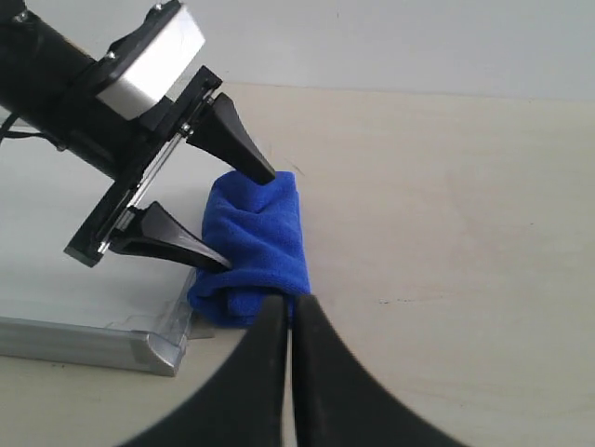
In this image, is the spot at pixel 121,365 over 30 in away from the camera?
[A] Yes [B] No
[B] No
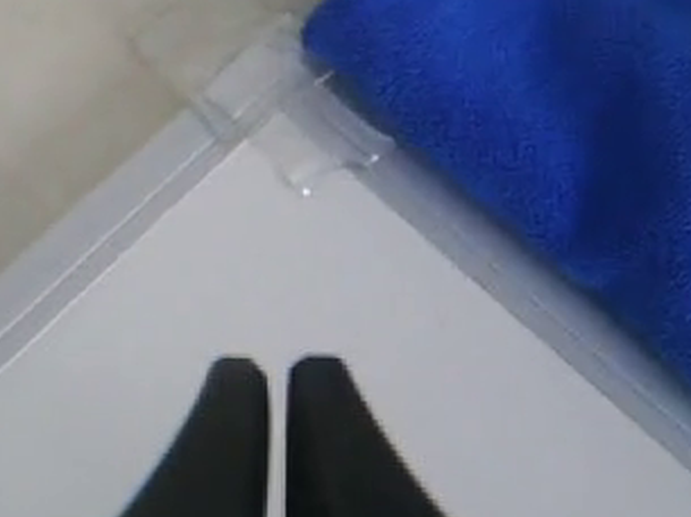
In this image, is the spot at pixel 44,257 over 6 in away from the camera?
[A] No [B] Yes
[B] Yes
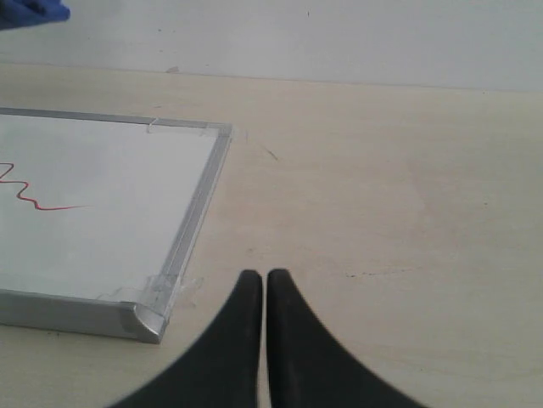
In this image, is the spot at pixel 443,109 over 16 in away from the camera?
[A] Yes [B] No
[A] Yes
